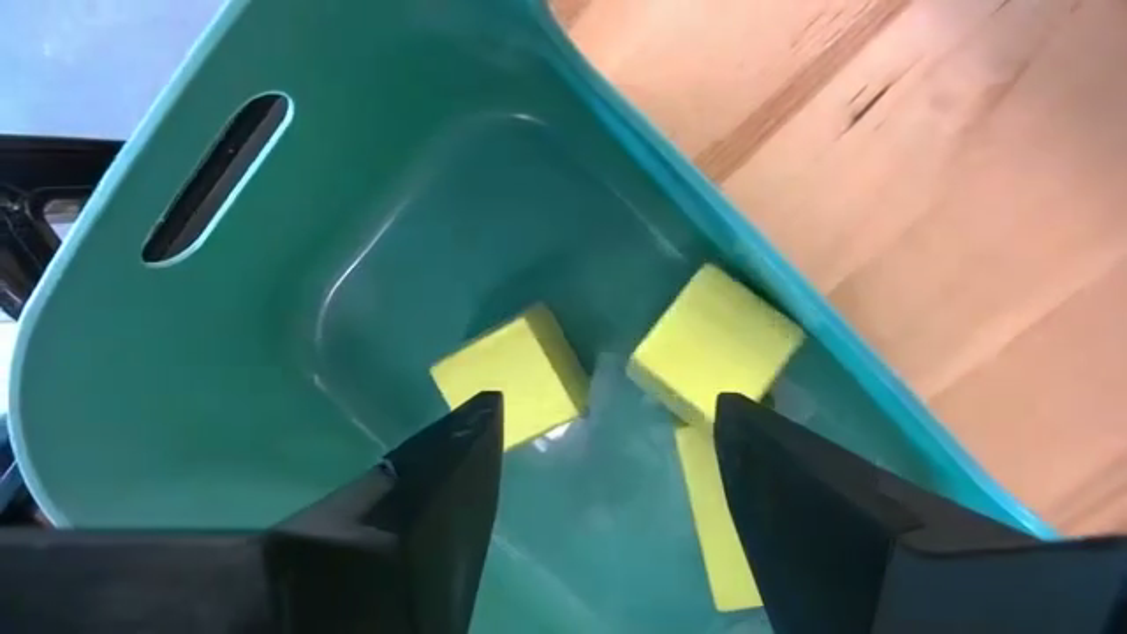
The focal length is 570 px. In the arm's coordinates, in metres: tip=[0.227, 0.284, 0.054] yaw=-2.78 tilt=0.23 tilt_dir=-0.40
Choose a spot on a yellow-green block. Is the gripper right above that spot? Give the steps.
Yellow-green block: at (518, 361)
Where the gripper would land: (631, 373)
Offset right in the image ≈ -0.029 m
Offset up in the image ≈ 0.002 m
Image right, in the arm's axes = (cos(yaw), sin(yaw)) = (cos(-2.78), sin(-2.78)) = (-0.935, -0.354)
Image up, in the arm's axes = (-sin(yaw), cos(yaw)) = (0.354, -0.935)
Move = offset right × image right + offset up × image up = -0.029 × (-0.935, -0.354) + 0.002 × (0.354, -0.935) = (0.028, 0.008) m
Target = tip + move = (0.227, 0.284) + (0.028, 0.008) = (0.255, 0.292) m
Distance to move = √(0.028² + 0.008²) = 0.029 m
Lined up (within 0.02 m)? 0.029 ≥ 0.02, so no
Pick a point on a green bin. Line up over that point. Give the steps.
Green bin: at (432, 185)
Where the gripper would land: (631, 373)
Offset right in the image ≈ -0.061 m
Offset up in the image ≈ 0.048 m
Image right, in the arm's axes = (cos(yaw), sin(yaw)) = (cos(-2.78), sin(-2.78)) = (-0.935, -0.354)
Image up, in the arm's axes = (-sin(yaw), cos(yaw)) = (0.354, -0.935)
Move = offset right × image right + offset up × image up = -0.061 × (-0.935, -0.354) + 0.048 × (0.354, -0.935) = (0.074, -0.023) m
Target = tip + move = (0.227, 0.284) + (0.074, -0.023) = (0.301, 0.261) m
Distance to move = √(0.074² + (-0.023)²) = 0.077 m
Lined up to begin with (within 0.02 m)? 0.077 ≥ 0.02, so no
